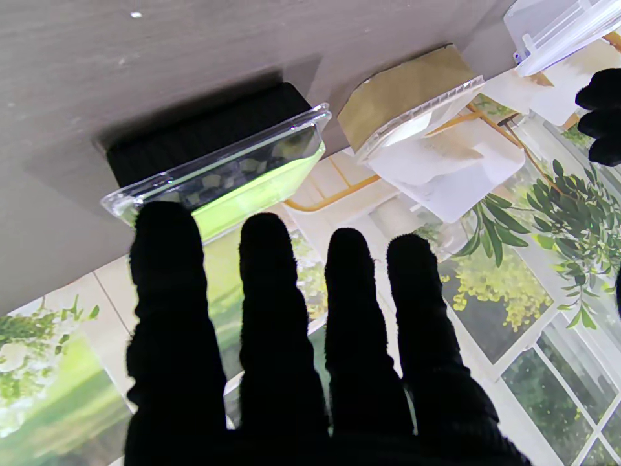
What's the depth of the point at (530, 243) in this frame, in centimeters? 62.2 centimeters.
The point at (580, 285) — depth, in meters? 0.613 meters.
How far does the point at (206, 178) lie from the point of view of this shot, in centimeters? 22.1 centimeters.
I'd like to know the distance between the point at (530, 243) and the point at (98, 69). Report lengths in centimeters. 68.7 centimeters.
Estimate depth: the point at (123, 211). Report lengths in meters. 0.208 meters.
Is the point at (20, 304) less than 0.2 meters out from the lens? No.
